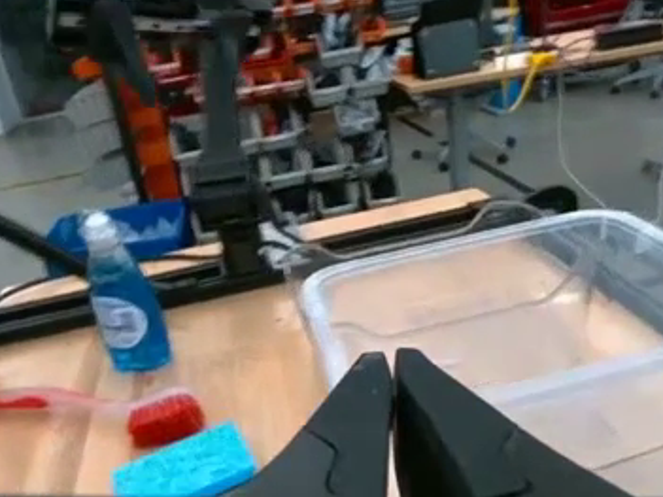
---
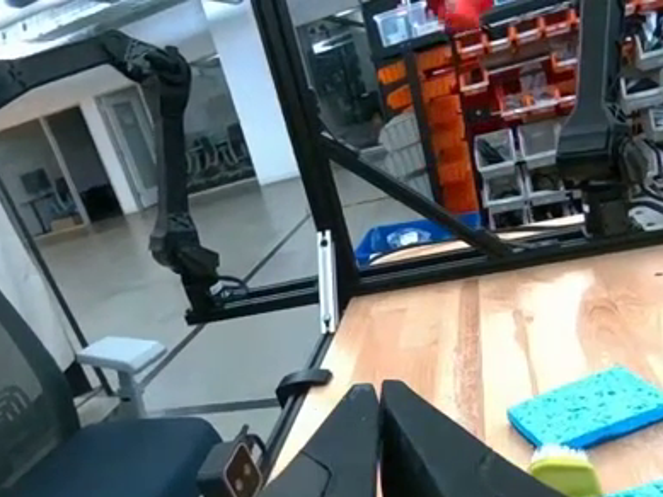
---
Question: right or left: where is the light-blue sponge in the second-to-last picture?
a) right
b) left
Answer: b)

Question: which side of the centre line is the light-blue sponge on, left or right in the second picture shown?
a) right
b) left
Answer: a)

